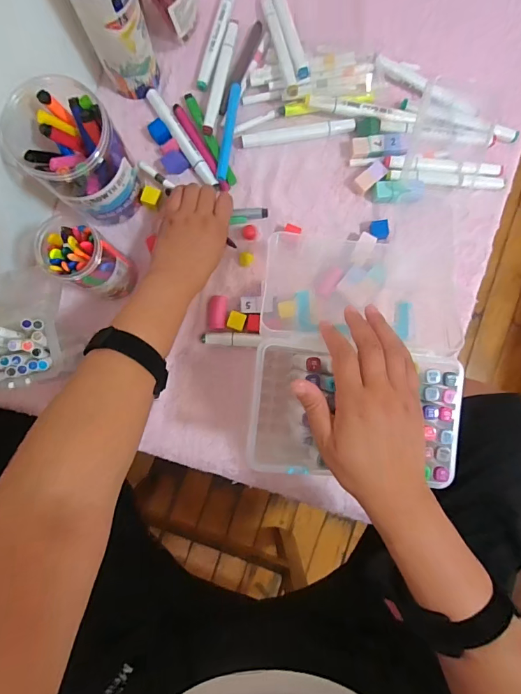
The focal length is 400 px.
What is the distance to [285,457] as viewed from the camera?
0.48 m

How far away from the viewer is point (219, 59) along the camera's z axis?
0.50 meters

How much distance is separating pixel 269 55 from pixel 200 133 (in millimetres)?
136

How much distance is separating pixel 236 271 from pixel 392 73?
319 mm

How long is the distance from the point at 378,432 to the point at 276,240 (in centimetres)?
26.4

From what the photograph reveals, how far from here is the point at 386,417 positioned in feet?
1.00

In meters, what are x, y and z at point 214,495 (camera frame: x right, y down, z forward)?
(-0.113, 0.367, 0.979)

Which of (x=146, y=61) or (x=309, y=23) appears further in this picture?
(x=309, y=23)

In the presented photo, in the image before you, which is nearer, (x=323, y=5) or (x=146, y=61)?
(x=146, y=61)

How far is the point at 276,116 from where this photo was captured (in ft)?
1.66

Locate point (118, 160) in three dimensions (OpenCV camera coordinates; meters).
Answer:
(-0.150, -0.197, 0.416)

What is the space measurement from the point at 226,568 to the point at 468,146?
3.231ft

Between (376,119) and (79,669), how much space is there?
0.69 metres

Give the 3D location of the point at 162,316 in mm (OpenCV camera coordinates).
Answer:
(-96, -30, 385)

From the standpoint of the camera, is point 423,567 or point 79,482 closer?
point 79,482

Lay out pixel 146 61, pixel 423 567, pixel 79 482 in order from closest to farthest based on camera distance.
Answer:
pixel 79 482
pixel 423 567
pixel 146 61

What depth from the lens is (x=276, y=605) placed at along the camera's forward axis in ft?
1.48

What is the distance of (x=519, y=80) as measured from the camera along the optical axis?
0.52 m

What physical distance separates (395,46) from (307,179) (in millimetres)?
215

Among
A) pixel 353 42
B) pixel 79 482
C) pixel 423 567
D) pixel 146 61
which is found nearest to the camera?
pixel 79 482

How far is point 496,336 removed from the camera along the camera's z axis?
0.99m

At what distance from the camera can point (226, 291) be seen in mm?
496

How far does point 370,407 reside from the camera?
306mm
